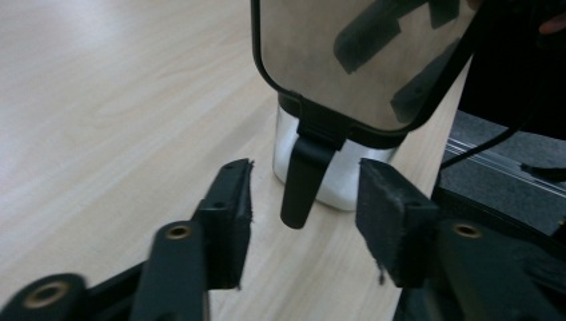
the surface at (x=207, y=106) camera range (inches): 10.1
3D distance between the lid seen at (x=347, y=60) and the surface at (x=303, y=217) (inches): 3.5
lens-to-surface at (x=52, y=233) distance (inches): 6.7
3D distance between the surface at (x=24, y=119) and the surface at (x=52, y=233) (inches): 4.6
the surface at (x=207, y=106) distance from the surface at (x=16, y=171) (inches): 5.6
the lid seen at (x=347, y=60) depth (from camera) (inches): 4.1
the surface at (x=16, y=171) range from camera (inches): 7.7
